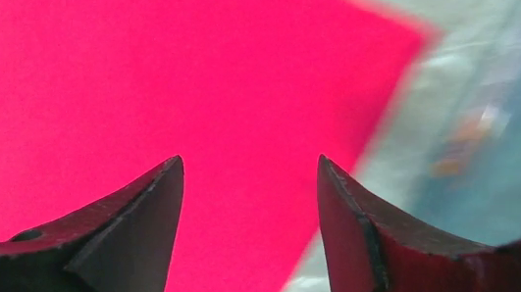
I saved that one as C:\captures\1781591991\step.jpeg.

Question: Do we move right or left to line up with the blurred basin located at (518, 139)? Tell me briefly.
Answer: Hmm, right.

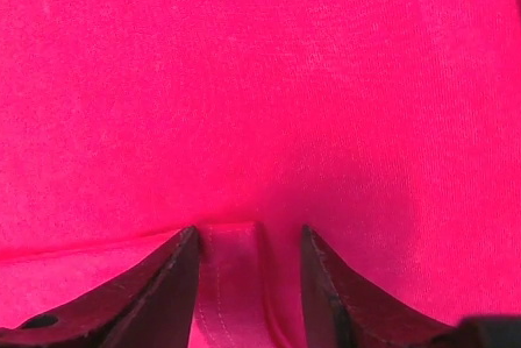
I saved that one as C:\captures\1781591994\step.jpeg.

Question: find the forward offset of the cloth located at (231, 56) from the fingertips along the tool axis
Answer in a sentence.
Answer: I'd say 2.7 cm.

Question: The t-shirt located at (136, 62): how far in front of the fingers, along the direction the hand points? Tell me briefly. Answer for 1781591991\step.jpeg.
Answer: 11.9 cm forward.

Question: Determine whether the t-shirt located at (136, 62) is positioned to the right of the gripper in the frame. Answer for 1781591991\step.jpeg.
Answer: No.

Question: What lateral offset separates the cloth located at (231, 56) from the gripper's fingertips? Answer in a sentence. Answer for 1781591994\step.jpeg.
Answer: My estimate is 0.4 cm left.

